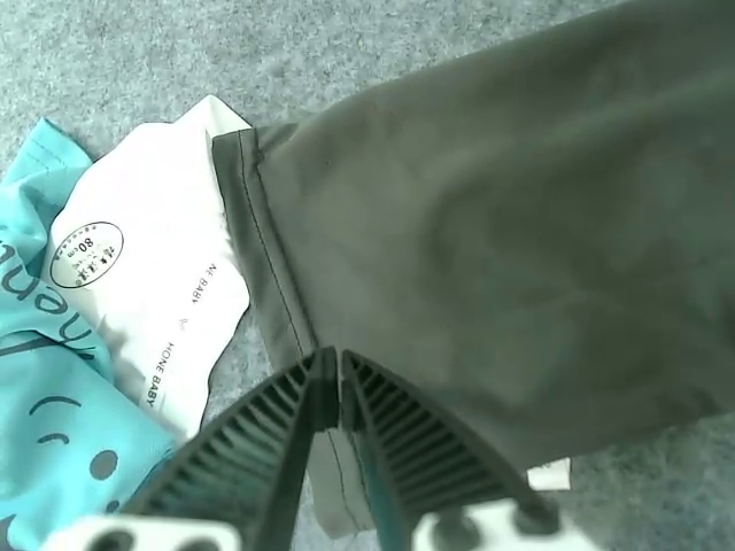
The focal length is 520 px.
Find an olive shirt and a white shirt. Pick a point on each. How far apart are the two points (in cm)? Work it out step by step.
Olive shirt: pixel (494, 230), depth ≈ 20.1 cm
White shirt: pixel (151, 264), depth ≈ 21.9 cm
Offset in the image plane ≈ 14.1 cm
Depth offset = 21.9 - 20.1 = 1.8 cm
Total distance = √(offset in the image plane² + depth offset²) = √(14.1² + 1.8²) = 14.2 cm
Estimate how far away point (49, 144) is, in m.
0.230
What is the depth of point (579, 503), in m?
0.193
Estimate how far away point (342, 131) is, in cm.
21.5
